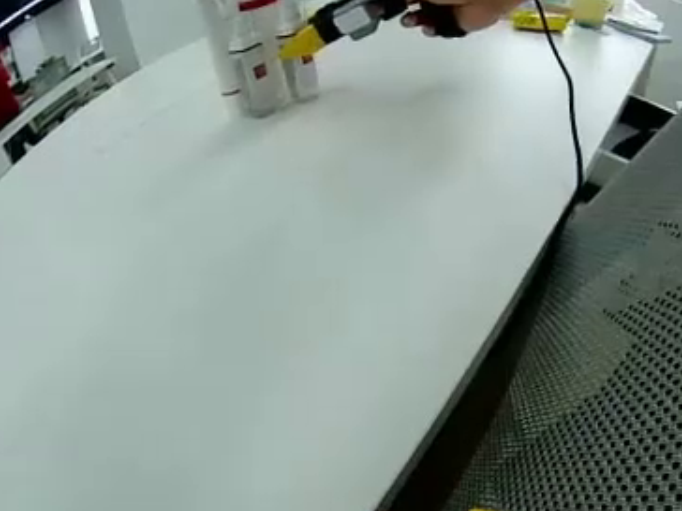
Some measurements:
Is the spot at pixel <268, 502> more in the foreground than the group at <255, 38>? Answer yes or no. Yes
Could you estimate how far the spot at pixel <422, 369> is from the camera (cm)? About 16.8 cm
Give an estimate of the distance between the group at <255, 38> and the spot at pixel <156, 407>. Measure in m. About 0.340 m
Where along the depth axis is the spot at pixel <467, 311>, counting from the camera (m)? About 0.186 m
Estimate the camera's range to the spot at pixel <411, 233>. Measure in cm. About 23.3 cm
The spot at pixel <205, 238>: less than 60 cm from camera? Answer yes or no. Yes
